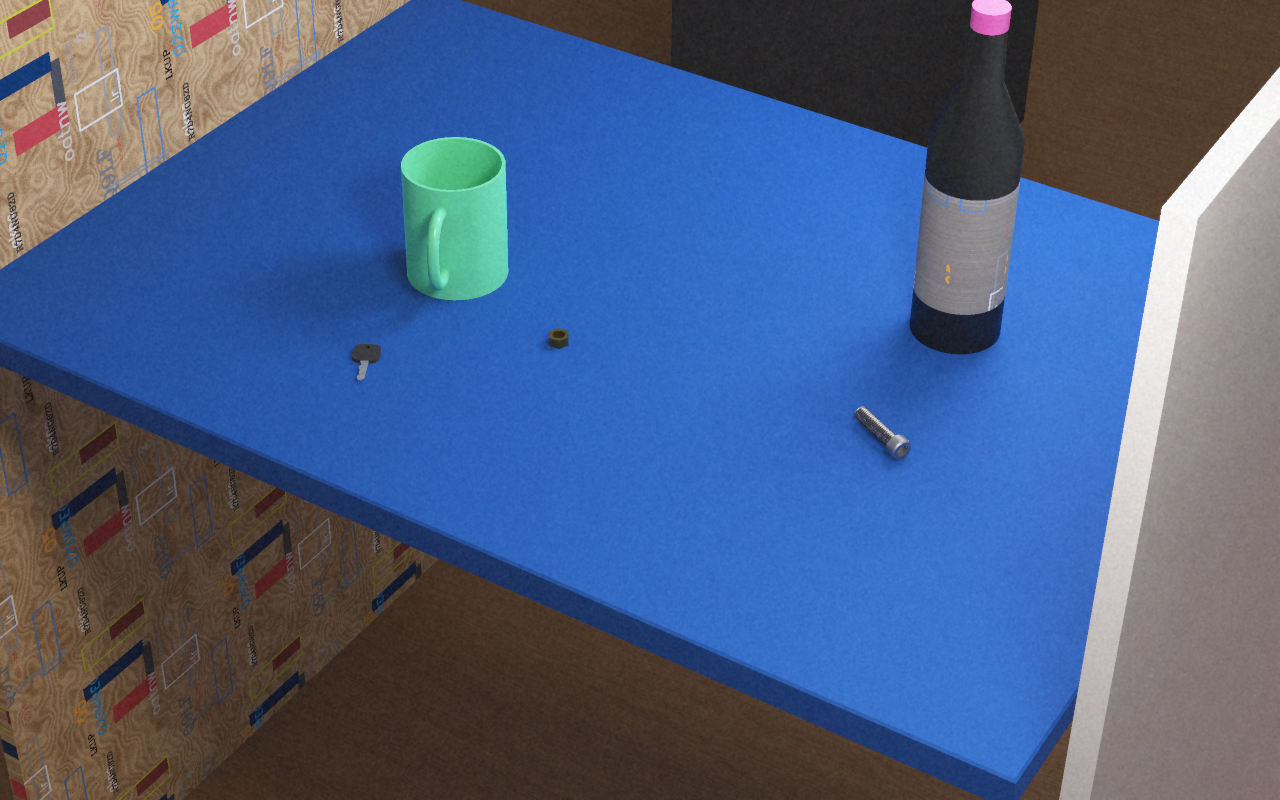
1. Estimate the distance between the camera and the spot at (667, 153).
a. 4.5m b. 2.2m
b.
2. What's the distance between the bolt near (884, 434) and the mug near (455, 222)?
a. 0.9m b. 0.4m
b.
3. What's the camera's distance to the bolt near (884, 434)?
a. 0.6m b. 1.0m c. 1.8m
c.
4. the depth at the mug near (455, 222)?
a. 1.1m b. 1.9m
b.
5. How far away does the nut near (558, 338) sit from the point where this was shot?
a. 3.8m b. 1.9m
b.
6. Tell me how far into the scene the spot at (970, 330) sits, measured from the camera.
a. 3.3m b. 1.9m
b.
